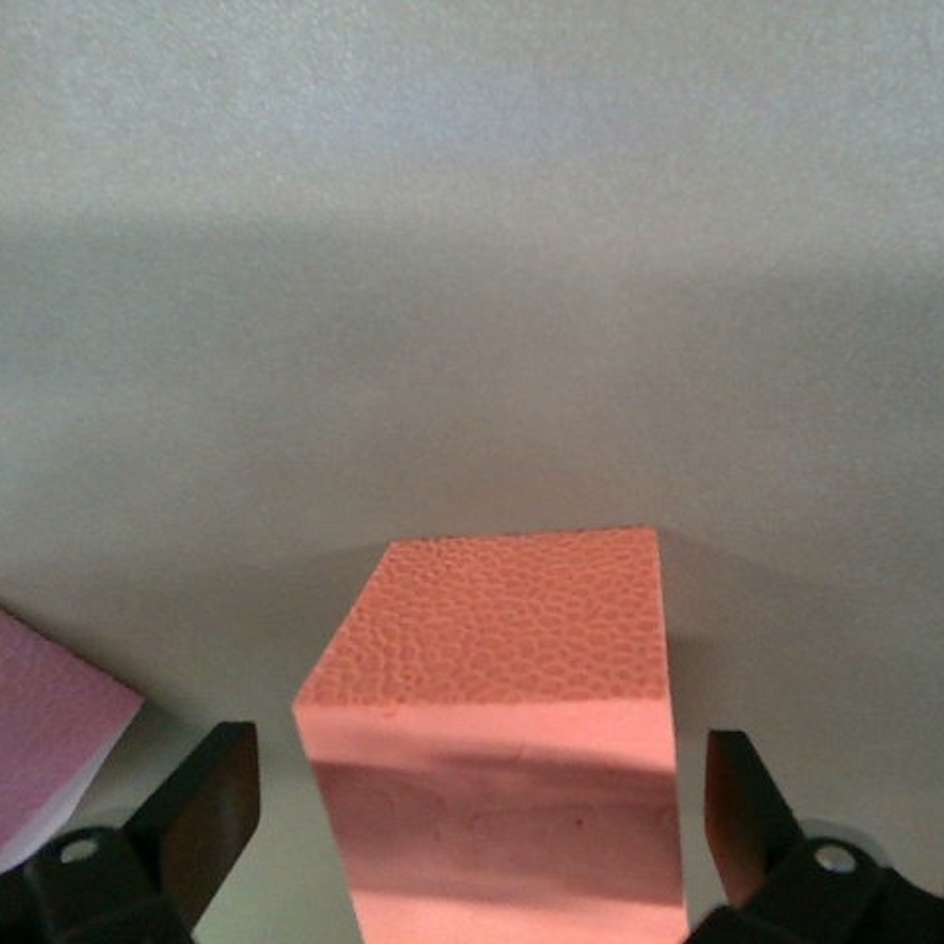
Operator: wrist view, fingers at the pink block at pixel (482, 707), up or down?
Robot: In the picture, up.
